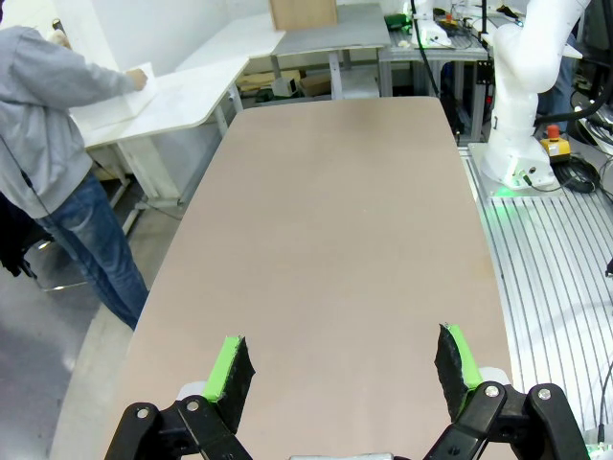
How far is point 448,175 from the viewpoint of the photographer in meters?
0.681

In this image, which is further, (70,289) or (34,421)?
(70,289)

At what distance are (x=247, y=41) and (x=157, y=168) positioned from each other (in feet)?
3.465

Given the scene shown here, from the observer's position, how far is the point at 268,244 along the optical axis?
0.635 metres

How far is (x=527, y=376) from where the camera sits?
0.503 metres

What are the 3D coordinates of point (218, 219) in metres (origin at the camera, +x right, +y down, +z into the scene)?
(-0.184, -0.033, 0.706)

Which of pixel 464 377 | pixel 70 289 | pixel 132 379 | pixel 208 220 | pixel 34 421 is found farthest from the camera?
pixel 70 289

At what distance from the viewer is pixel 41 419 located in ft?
4.367

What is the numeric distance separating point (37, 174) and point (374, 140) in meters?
0.928

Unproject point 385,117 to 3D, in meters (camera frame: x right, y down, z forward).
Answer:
(0.208, -0.315, 0.875)

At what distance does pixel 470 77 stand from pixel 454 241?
1.977 m

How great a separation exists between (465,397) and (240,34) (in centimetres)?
277.8

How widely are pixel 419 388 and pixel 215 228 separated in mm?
488

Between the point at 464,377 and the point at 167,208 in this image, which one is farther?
the point at 167,208

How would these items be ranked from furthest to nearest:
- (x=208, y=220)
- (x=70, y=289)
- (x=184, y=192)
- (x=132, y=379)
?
(x=184, y=192) → (x=70, y=289) → (x=208, y=220) → (x=132, y=379)

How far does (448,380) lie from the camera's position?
0.360ft

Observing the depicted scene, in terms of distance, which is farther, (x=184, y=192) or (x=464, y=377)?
(x=184, y=192)

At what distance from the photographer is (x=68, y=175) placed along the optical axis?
859mm

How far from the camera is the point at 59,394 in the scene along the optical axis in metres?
1.441

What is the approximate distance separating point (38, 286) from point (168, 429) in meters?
2.729

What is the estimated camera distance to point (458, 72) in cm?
205.5

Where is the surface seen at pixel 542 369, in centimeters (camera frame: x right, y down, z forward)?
(43.2, 24.5, 50.2)

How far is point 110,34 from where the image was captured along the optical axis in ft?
4.961
